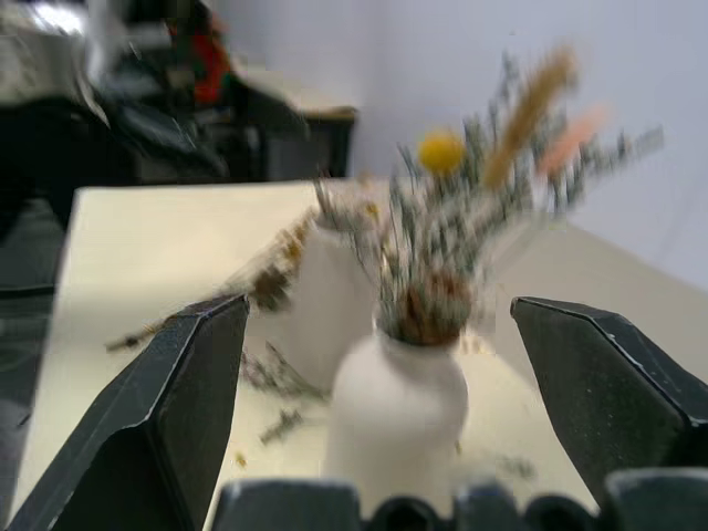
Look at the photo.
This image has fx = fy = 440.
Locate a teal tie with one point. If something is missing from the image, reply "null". null
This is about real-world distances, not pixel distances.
what is distance between pixel (530, 128) and pixel (460, 258)
Answer in a sentence. The distance of pixel (530, 128) from pixel (460, 258) is about 6.6 cm.
